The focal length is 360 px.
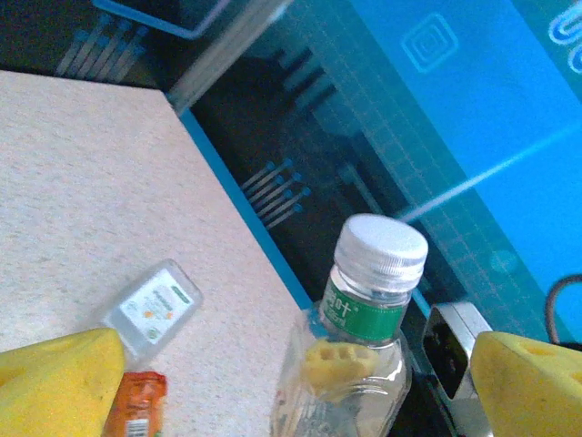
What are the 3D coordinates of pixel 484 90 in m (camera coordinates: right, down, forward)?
(0.322, -0.212, 0.583)

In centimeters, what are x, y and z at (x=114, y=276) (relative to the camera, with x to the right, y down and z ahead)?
(-23.4, 7.7, 46.6)

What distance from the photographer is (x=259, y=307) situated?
65.4 cm

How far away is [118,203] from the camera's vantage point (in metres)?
0.532

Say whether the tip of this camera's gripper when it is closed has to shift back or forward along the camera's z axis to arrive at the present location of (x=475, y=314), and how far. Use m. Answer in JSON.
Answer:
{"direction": "forward", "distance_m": 0.111}

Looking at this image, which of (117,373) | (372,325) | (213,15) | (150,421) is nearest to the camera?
(117,373)

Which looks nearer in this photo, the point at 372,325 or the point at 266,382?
the point at 372,325

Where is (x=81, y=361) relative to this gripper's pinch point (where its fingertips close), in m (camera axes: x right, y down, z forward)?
(-0.047, -0.003, -0.016)

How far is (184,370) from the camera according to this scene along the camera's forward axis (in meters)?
0.473

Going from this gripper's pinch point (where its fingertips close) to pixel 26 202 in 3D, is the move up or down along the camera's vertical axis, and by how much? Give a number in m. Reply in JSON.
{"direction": "up", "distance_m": 0.053}

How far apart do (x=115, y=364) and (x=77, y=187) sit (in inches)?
18.98

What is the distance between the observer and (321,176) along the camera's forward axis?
0.736 m

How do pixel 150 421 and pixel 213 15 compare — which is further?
pixel 213 15

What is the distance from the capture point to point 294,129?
73.8 cm

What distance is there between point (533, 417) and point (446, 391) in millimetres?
158

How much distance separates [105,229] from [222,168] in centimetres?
35.9

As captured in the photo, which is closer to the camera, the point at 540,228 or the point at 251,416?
the point at 251,416

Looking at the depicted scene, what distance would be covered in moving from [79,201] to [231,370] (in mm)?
326

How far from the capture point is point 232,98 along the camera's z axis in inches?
30.79

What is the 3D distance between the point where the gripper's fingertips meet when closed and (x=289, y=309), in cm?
64.3

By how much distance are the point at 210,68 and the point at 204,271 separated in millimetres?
446

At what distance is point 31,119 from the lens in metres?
0.490

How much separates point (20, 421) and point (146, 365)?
1.393ft

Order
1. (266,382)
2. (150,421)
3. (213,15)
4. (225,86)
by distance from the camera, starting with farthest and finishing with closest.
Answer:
(225,86) → (213,15) → (266,382) → (150,421)

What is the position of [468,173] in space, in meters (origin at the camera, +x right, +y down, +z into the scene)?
(0.314, -0.078, 0.621)

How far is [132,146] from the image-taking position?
24.24 inches

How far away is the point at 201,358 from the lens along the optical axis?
50.3 cm
